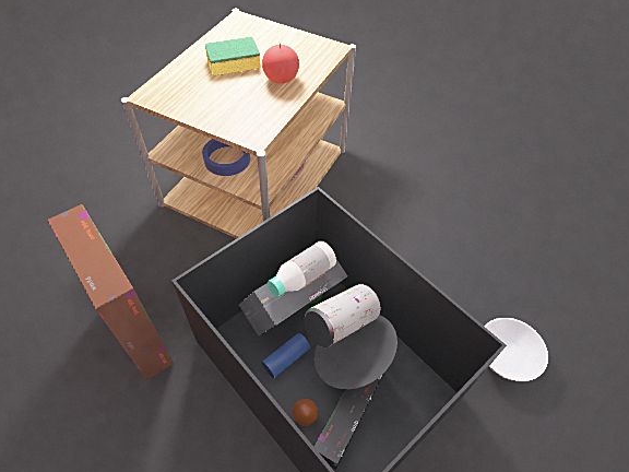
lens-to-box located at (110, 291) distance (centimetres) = 65.0
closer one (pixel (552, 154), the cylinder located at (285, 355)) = cylinder located at (285, 355)
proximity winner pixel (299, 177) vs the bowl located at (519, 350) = bowl located at (519, 350)
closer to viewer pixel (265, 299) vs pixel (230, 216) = pixel (265, 299)
